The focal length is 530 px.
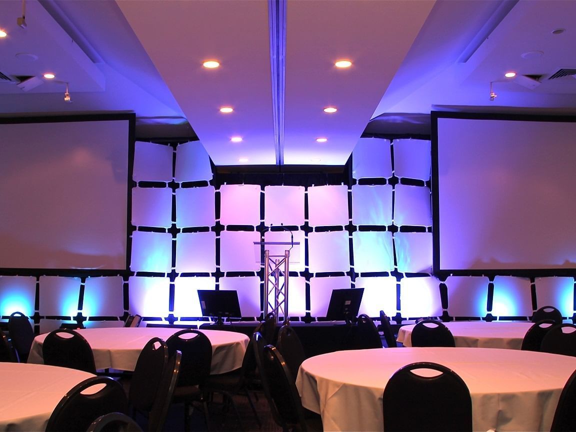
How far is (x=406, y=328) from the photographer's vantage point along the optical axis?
216 inches

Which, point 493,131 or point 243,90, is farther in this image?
point 493,131

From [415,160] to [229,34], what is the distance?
5377 mm

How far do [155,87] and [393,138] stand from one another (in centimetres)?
390

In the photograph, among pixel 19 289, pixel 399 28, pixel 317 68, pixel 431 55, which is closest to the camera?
pixel 399 28

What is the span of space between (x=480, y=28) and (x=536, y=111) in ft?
11.0

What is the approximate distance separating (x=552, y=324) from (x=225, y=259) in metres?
5.05

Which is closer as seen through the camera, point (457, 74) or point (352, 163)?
point (457, 74)

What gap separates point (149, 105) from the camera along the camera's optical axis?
794cm

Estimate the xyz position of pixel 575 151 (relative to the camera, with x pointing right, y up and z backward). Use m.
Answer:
(4.47, 1.00, -8.30)

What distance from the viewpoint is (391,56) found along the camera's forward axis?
4357 millimetres

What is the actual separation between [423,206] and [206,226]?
3.52 meters

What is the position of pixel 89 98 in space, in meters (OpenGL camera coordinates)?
(-2.92, 1.72, -7.74)

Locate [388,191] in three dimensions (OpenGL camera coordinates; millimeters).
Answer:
(1624, 402, -8612)

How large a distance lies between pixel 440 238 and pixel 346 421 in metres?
5.78

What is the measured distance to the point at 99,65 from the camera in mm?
6605

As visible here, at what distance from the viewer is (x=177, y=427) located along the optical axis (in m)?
4.61

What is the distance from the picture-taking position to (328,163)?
28.6ft

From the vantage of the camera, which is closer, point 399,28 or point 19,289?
point 399,28

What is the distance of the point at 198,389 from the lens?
4.02 m

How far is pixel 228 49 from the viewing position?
13.7 ft

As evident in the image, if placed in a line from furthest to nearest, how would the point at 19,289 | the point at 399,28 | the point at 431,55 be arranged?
the point at 19,289
the point at 431,55
the point at 399,28

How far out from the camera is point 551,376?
9.43 feet
